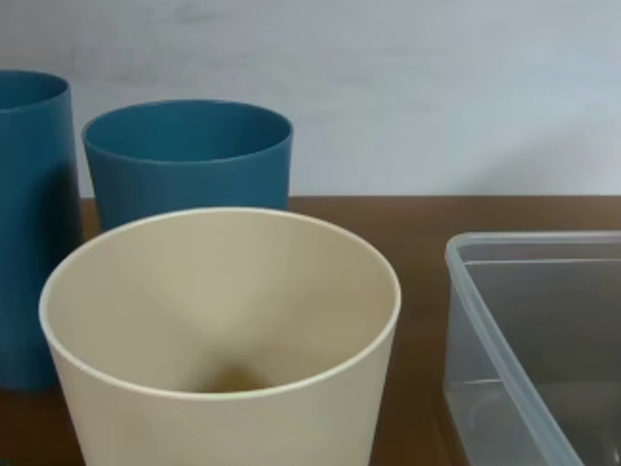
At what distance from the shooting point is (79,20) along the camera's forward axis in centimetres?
56.4

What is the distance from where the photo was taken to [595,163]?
26.30 inches

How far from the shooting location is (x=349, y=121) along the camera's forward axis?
2.052 feet

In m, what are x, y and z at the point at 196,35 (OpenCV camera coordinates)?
(-0.103, -0.178, 0.578)

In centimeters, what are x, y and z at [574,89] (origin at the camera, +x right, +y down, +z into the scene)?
(26.7, -14.5, 63.0)

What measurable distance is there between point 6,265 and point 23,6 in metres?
0.324

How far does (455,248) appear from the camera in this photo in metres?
0.334

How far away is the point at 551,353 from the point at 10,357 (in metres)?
0.319

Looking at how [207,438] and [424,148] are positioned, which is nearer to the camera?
[207,438]

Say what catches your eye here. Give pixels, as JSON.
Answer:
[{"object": "cream cup", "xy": [223, 382]}]

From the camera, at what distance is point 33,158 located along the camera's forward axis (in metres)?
0.309

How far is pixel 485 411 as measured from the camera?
0.296 metres

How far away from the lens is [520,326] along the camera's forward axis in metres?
0.360

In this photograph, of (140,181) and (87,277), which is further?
(140,181)

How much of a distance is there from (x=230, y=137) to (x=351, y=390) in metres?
0.198

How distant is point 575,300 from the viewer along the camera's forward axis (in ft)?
1.165

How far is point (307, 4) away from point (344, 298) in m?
0.447

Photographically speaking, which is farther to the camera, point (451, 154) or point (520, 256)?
point (451, 154)
